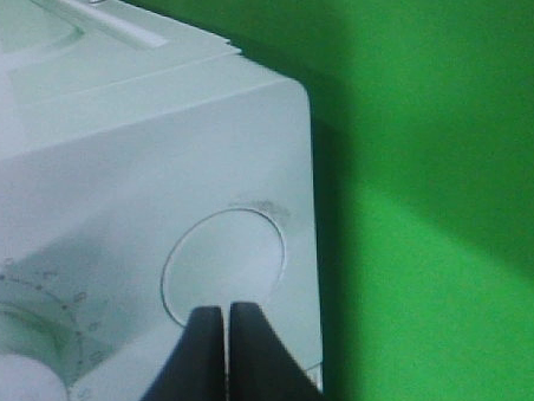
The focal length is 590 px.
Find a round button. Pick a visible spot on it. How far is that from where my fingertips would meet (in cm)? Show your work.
Where the fingertips would meet: pixel (212, 349), depth ≈ 12.0 cm
Round button: pixel (225, 253), depth ≈ 14.8 cm
Ahead = object depth - fingertip depth = 14.8 - 12.0 = 2.8 cm
Right of the fingertips ≈ 0.3 cm
Down from the fingertips ≈ -1.7 cm
Distance = √(ahead² + right² + down²) = √(2.8² + 0.3² + (-1.7)²) = 3.3 cm
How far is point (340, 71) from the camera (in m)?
0.156
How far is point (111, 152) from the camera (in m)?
0.125
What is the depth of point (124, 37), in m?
0.207
